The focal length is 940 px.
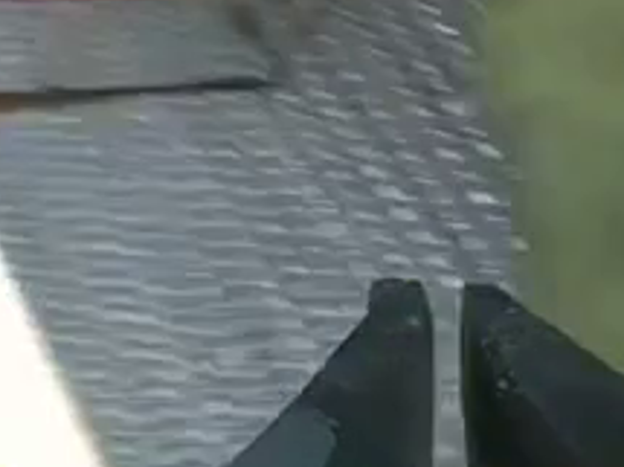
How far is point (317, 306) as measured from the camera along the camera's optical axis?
19.4 centimetres

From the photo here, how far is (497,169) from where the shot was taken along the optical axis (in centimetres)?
16.9

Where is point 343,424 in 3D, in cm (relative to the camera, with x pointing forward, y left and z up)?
(7.2, -0.3, -1.4)

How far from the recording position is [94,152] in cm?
23.3

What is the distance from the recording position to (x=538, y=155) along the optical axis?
0.160m

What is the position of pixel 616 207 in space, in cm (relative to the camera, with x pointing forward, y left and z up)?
(15.2, -5.0, 0.4)

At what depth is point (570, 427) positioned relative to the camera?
70 millimetres

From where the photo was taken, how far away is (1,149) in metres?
0.256

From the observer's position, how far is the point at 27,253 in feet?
0.823

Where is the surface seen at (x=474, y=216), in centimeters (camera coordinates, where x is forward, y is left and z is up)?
(17.2, -3.0, 0.3)

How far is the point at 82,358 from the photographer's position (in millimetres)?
239

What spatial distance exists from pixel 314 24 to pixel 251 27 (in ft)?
0.056

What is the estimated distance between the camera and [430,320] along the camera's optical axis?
94 millimetres

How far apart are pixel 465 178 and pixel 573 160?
2.3 centimetres
